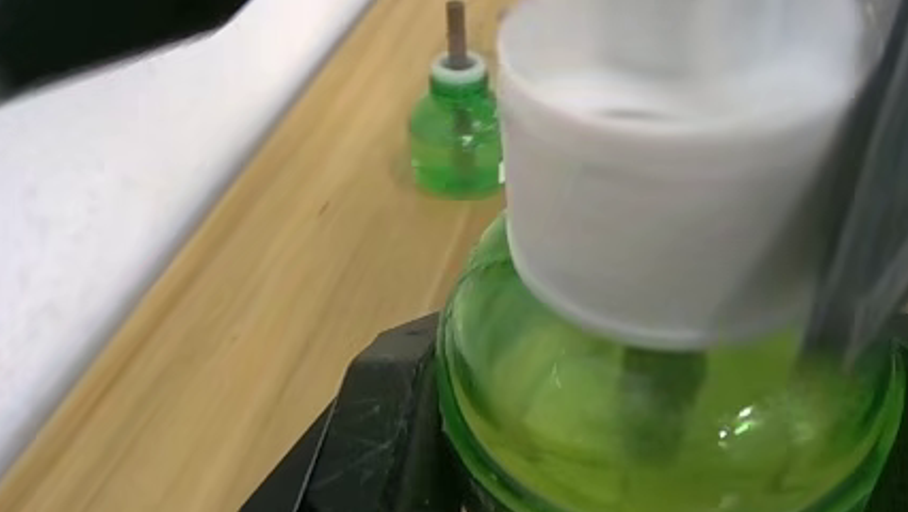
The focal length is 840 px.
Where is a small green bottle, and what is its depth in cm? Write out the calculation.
Location: (450, 131)
Edges: (456, 3), (456, 197)
Size in pixels = 197 − 3 = 194 px
Physical size ≈ 7.5 cm
Depth = focal length × physical size / size in pixels = 840 × 7.5 / 194 = 32.5 cm
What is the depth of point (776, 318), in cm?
6.1
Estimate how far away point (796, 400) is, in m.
0.07
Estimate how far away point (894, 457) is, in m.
0.08
